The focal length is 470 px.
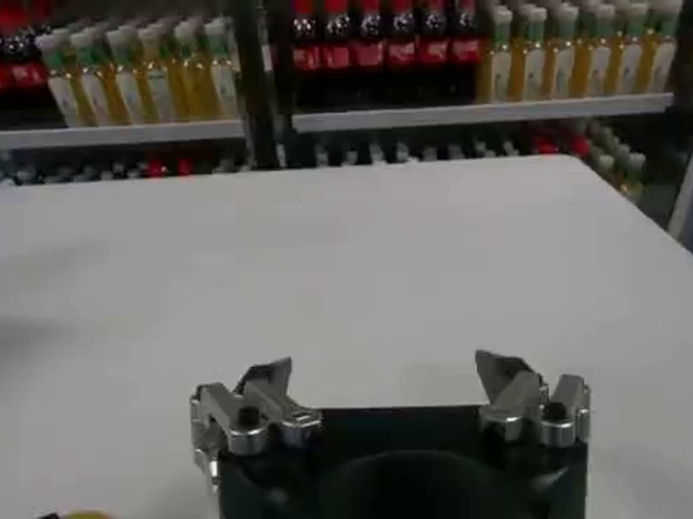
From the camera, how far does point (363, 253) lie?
0.457m

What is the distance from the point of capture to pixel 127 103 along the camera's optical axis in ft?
3.639

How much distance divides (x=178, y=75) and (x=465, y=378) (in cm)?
103.3

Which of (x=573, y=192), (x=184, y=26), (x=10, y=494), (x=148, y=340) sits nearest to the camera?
(x=10, y=494)

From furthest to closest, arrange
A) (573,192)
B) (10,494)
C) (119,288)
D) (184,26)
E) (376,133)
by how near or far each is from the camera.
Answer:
(376,133)
(184,26)
(573,192)
(119,288)
(10,494)

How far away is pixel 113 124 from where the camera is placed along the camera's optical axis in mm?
1133

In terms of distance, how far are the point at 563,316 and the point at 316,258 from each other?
0.740 ft

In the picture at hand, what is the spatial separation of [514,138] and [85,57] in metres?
1.061

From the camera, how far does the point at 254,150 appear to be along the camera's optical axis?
103.7 centimetres

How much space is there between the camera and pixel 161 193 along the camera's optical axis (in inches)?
23.79

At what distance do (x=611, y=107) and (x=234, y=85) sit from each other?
87.2 cm

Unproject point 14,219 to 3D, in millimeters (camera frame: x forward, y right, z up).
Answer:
(570, -389, 47)

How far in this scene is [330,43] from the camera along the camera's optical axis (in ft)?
3.420

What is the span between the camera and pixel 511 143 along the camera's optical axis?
125.0 cm

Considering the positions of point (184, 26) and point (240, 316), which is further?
point (184, 26)

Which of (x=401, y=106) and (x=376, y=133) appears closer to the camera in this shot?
(x=401, y=106)

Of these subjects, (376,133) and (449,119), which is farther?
(376,133)

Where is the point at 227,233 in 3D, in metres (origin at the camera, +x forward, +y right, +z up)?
(0.507, -0.125, 0.027)

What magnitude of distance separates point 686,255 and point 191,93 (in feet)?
3.404

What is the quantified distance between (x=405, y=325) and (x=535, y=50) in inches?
36.02

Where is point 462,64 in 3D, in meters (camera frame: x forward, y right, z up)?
(1.055, 0.264, 0.444)

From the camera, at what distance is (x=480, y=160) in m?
0.635

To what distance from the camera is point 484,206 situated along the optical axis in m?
0.523
